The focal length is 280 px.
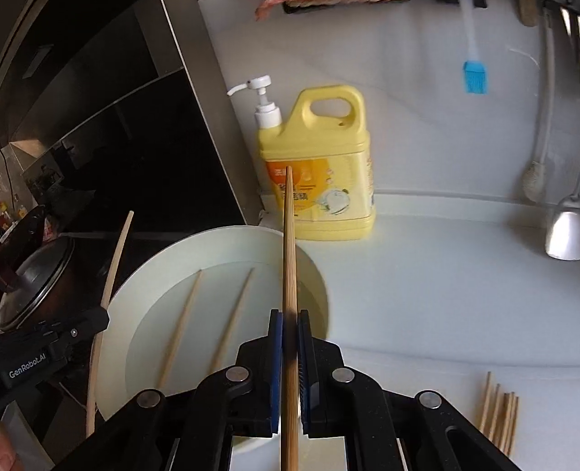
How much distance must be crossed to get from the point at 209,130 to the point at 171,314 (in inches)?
10.17

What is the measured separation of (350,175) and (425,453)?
31.5 centimetres

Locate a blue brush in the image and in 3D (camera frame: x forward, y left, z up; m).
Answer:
(474, 75), at (0.218, -0.199, 0.179)

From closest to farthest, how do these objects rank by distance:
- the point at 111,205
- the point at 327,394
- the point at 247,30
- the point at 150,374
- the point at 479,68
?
the point at 327,394
the point at 479,68
the point at 150,374
the point at 247,30
the point at 111,205

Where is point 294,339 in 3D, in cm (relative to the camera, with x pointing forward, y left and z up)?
(11.6, -0.2, -4.5)

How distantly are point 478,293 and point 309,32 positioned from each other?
39.8 cm

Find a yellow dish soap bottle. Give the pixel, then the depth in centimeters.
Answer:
[322, 164], 32.9 centimeters

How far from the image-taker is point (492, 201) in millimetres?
351

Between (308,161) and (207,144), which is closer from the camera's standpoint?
(308,161)

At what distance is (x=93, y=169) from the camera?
49.1 cm

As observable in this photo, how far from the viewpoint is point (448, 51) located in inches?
10.02

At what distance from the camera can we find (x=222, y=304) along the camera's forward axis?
13.39 inches

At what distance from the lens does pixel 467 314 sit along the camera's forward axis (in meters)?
0.269

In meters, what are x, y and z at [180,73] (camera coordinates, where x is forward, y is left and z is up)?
(0.300, 0.140, 0.213)

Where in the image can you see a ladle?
[567, 228]

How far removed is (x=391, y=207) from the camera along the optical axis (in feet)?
1.398

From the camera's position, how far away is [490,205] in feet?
1.165

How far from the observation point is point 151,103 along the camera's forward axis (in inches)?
13.42

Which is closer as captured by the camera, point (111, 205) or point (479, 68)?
point (479, 68)

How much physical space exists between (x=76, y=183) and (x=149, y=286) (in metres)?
0.454

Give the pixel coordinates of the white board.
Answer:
(559, 400)
